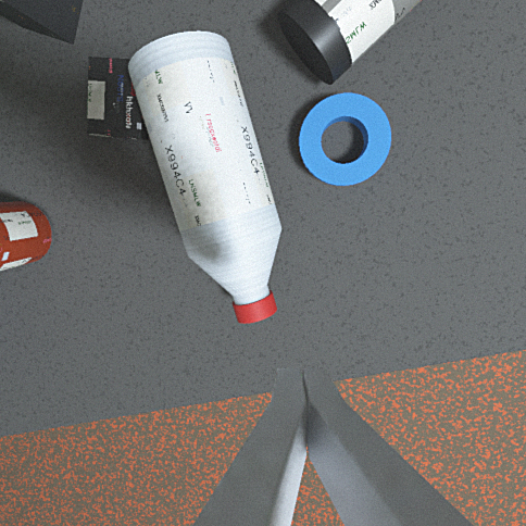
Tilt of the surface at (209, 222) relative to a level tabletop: 7 degrees
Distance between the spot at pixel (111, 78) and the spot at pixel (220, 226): 0.15 m
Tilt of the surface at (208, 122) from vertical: 67 degrees
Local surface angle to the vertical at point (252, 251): 48 degrees
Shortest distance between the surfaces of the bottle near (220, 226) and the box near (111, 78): 0.01 m
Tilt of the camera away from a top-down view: 14 degrees
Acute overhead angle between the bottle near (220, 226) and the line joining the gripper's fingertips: 73 degrees
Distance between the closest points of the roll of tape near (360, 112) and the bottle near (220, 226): 0.03 m
